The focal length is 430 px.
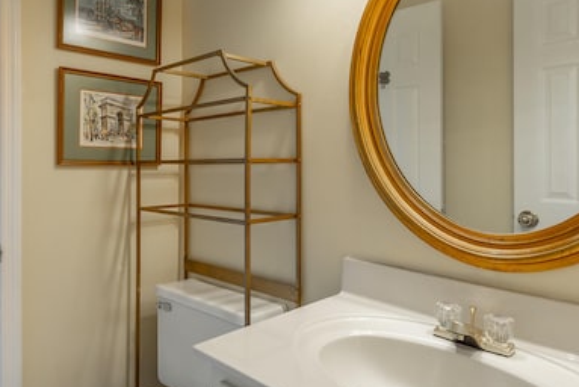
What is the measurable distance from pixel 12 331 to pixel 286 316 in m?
0.95

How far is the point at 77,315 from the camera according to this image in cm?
153

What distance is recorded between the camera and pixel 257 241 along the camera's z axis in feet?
5.18

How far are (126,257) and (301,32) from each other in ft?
3.56

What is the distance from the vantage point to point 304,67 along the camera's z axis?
1410 millimetres

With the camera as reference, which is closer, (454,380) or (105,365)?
(454,380)

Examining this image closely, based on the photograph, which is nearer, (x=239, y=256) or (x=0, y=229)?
(x=0, y=229)

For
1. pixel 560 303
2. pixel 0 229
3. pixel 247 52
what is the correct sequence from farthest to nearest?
pixel 247 52, pixel 0 229, pixel 560 303

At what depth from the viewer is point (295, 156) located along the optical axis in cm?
144

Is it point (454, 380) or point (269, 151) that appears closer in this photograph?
point (454, 380)

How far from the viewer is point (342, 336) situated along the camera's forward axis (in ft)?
3.48

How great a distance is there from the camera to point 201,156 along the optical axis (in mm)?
1761

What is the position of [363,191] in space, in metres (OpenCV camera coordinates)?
(0.21, -0.01, 1.31)

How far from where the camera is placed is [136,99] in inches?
64.7

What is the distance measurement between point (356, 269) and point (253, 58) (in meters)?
0.82

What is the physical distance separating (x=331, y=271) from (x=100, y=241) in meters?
0.88

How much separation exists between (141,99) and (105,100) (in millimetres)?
163

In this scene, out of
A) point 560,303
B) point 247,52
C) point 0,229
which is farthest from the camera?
point 247,52

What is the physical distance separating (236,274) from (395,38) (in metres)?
0.98

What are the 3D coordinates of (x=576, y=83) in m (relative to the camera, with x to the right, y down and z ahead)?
(0.59, -0.23, 1.00)

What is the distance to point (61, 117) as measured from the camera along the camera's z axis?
1.41 metres

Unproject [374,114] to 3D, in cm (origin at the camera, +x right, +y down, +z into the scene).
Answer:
(23, -23, 126)

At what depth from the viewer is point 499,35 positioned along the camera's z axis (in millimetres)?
1082
